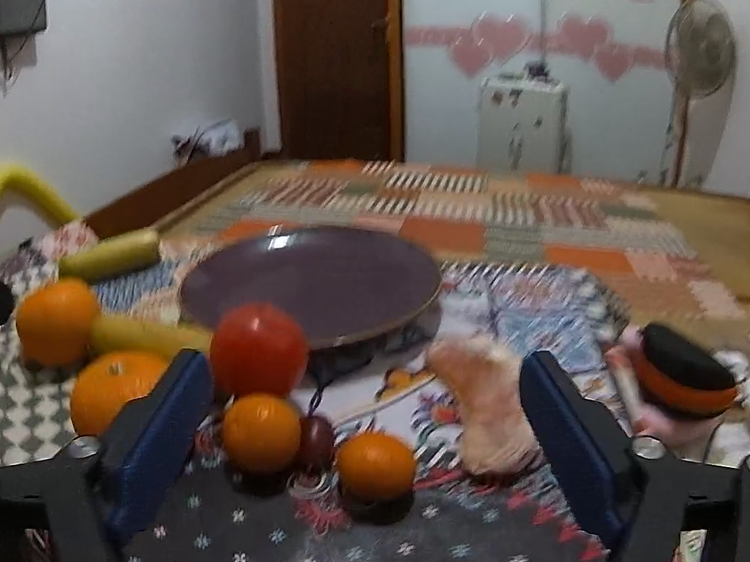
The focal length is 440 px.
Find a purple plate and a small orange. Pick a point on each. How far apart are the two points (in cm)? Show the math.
Purple plate: pixel (349, 283), depth ≈ 34.5 cm
Small orange: pixel (119, 376), depth ≈ 17.7 cm
Gap in the image plane ≈ 10.7 cm
Depth gap = 34.5 − 17.7 = 16.8 cm
Total distance = √(gap in the image plane² + depth gap²) = √(10.7² + 16.8²) = 19.9 cm
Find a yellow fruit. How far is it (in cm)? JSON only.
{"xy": [373, 463], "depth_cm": 16.5}
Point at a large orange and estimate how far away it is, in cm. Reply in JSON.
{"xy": [56, 316], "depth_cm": 23.4}
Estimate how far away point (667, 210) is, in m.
1.038
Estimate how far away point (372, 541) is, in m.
0.151
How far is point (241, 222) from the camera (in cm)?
102.8
